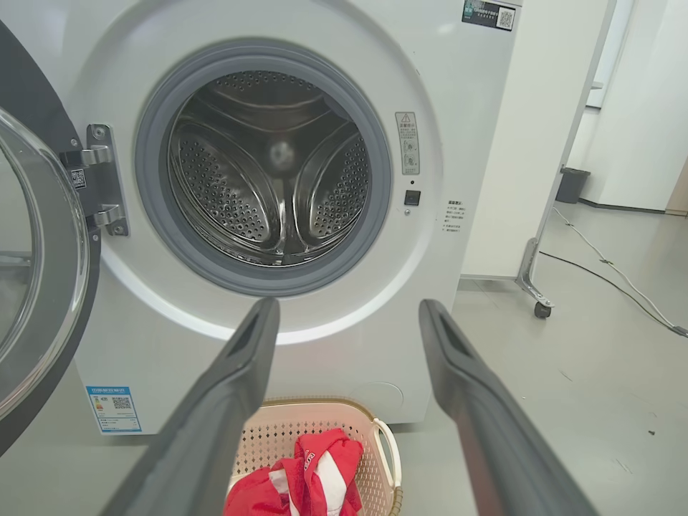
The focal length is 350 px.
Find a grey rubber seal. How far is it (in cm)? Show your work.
Location: (146, 173)
Edges: (168, 72), (358, 262)
Apparent span = sqrt((358 - 168)^2 + (262 - 72)^2) = 269 px
Actual span: about 34.2 cm
Depth = focal length * actual span / apparent span = 350 * 34.2 / 269 = 44.5 cm
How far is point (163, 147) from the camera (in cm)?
44.3
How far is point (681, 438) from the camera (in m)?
0.76
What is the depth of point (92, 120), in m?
0.41
